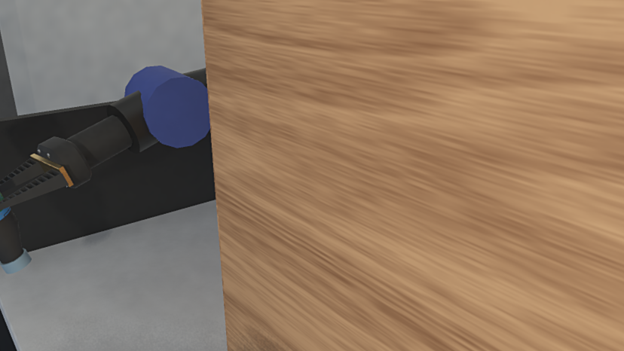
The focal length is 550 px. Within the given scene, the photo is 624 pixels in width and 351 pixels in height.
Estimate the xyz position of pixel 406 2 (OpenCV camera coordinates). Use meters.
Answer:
(0.046, -0.085, 0.270)

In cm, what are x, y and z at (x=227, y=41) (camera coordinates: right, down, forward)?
(-6.3, -10.0, 41.0)

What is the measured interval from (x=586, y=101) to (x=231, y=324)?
40.0 cm

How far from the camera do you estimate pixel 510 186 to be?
0.814 feet

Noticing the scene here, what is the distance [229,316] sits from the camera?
20.65 inches

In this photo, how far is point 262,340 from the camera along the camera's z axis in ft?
1.58

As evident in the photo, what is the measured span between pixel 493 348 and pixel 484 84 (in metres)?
0.13

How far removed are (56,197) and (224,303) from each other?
487mm

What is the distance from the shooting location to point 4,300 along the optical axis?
0.76 m

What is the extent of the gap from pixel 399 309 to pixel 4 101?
2.57 metres

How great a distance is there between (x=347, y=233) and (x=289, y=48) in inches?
4.91

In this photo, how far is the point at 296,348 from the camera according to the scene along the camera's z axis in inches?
17.19

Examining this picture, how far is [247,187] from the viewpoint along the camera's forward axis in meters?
0.44

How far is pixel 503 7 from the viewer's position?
23.0cm

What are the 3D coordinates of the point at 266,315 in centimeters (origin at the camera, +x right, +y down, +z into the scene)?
(-3.9, 11.9, 46.4)

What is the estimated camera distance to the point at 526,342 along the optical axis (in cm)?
26.1

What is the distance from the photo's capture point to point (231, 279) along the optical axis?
501mm
